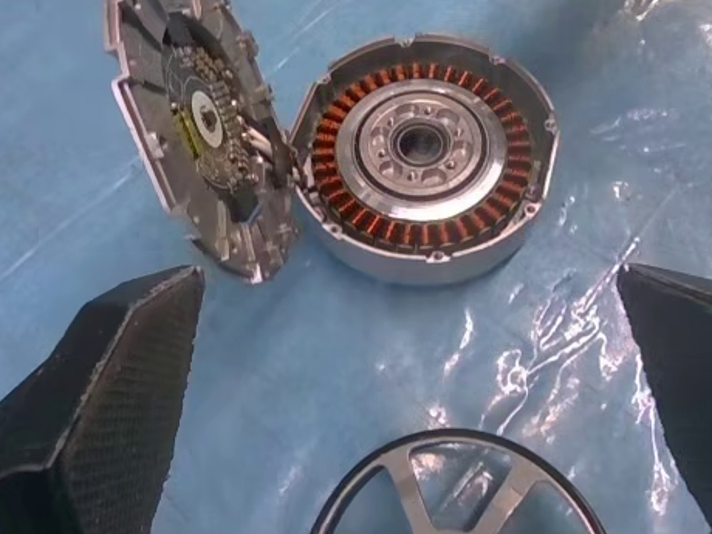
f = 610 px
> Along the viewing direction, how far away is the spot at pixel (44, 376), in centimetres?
Estimated at 6.9 centimetres.
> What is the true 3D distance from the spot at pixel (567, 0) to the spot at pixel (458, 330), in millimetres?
About 166 millimetres, straight-line.
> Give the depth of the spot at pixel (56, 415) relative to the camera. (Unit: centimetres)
Approximately 6.3 centimetres.
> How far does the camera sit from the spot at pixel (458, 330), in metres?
It's 0.211 metres away.
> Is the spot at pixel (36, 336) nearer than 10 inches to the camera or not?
yes
